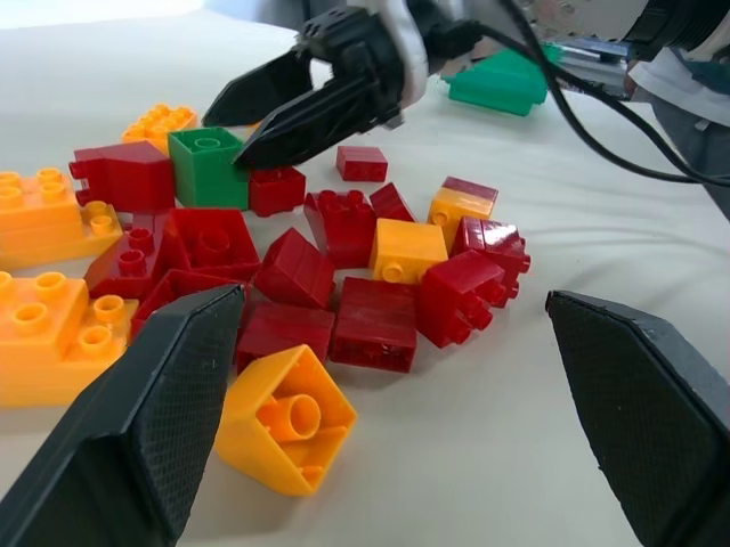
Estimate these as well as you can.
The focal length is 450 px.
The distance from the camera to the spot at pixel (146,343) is 3 in.
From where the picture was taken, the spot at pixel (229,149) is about 9 in away.
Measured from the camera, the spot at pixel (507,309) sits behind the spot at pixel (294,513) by 4 in.
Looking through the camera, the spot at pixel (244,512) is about 5 in away.
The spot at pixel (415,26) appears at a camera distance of 9 in.
